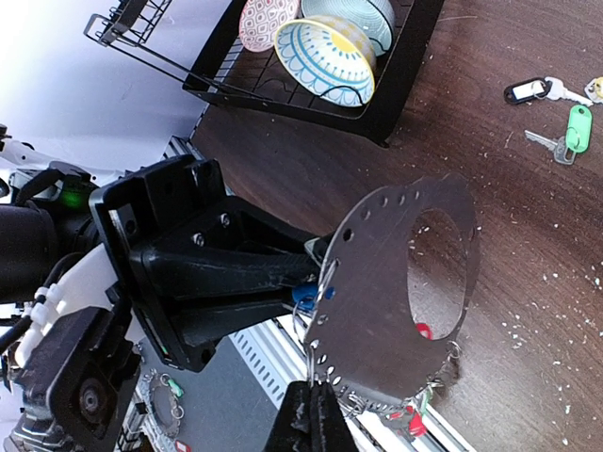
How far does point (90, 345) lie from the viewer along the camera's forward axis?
8.5 centimetres

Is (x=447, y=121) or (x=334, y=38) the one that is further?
(x=334, y=38)

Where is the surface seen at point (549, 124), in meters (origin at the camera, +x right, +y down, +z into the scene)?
(0.221, -0.089, 0.223)

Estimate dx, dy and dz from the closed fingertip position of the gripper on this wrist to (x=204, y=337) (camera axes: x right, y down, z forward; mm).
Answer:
(-45, -5, 37)

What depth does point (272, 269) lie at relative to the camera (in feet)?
0.377

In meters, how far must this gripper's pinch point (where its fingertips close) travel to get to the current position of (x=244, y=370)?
0.355

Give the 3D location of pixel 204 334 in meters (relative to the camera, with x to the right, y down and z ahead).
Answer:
(-0.043, 0.048, 0.128)

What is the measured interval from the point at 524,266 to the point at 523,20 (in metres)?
0.257

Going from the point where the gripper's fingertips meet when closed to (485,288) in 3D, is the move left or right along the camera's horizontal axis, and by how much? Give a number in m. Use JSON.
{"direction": "right", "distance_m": 0.156}

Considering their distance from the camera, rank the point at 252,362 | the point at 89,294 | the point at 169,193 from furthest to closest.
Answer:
the point at 252,362 → the point at 169,193 → the point at 89,294

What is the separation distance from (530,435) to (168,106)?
2.453 feet

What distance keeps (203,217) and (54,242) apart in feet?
0.294

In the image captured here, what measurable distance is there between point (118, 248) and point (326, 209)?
0.265 m

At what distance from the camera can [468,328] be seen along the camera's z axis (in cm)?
24.9

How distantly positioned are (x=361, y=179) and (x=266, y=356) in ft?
0.812

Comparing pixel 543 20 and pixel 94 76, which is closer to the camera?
pixel 543 20

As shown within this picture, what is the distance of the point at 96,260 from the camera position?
0.392 ft

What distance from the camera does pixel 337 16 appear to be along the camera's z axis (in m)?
0.263

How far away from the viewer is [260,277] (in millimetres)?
115

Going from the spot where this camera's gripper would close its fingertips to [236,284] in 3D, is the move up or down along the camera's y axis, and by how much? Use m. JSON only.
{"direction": "up", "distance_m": 0.032}

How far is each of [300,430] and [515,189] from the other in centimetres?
26.7

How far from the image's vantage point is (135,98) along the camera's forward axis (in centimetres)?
52.7

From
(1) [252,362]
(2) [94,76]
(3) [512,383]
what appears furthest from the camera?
(2) [94,76]

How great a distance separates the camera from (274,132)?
437 mm

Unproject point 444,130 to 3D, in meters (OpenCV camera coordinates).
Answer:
(0.137, -0.092, 0.289)

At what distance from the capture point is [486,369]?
23.1 centimetres
